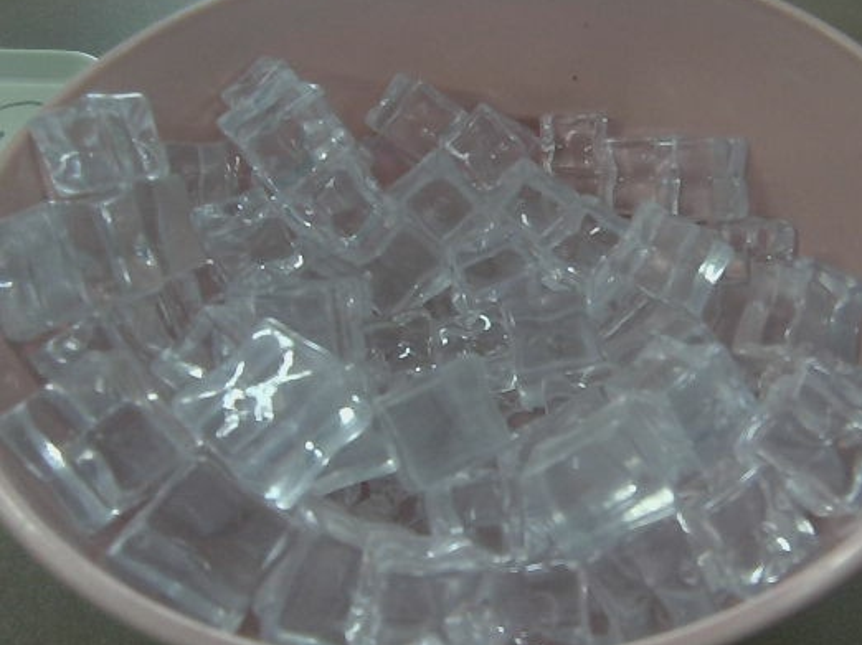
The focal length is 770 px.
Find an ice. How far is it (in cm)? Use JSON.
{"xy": [96, 142], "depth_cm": 16.3}
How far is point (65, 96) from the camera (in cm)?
17.0
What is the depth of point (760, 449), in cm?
13.2
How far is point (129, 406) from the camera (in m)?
0.13
